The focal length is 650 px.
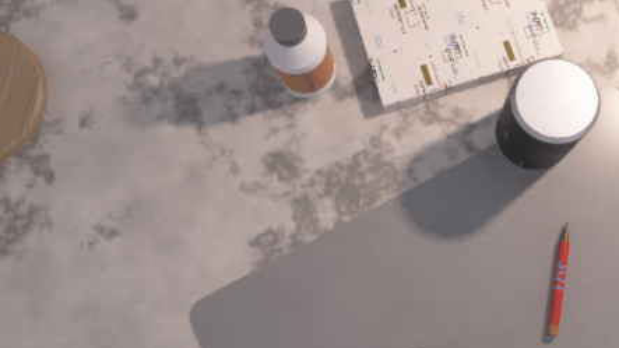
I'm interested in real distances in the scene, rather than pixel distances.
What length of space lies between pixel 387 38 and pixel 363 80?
4.8 centimetres

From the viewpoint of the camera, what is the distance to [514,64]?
602 millimetres

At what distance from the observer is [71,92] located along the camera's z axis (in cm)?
68.8

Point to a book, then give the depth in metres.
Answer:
[453, 27], 0.620 metres

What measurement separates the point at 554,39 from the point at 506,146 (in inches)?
4.83

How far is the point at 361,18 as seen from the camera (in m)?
0.64

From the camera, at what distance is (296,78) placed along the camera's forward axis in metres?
0.60

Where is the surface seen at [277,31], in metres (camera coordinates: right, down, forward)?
(-0.025, -0.118, 0.546)

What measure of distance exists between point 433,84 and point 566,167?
0.491ft

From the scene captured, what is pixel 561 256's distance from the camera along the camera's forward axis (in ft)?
1.87

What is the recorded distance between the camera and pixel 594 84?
0.50 meters

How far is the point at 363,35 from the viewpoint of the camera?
632 millimetres

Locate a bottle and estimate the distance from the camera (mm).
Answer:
(299, 52), 561 mm

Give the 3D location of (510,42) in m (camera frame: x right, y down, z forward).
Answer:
(0.194, -0.128, 0.607)

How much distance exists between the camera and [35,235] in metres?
0.66
